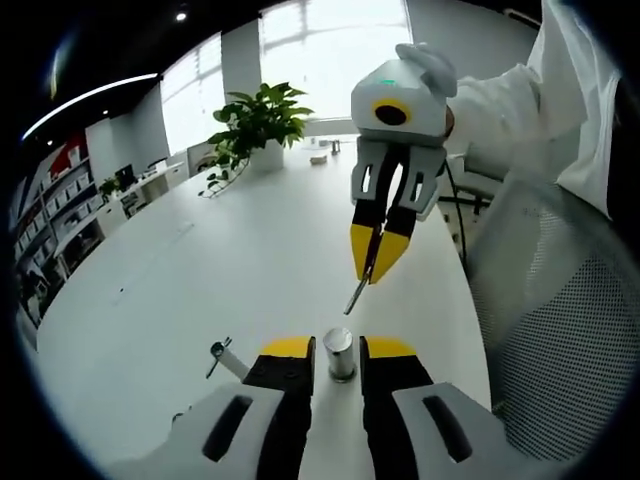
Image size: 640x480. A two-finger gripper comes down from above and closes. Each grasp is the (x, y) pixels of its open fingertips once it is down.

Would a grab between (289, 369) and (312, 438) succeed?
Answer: No

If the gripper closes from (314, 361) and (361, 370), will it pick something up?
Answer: Yes

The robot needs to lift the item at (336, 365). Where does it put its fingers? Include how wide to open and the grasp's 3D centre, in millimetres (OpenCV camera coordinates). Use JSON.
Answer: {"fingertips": [[313, 360], [365, 354]], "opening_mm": 41, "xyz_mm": [5, 88, 148]}

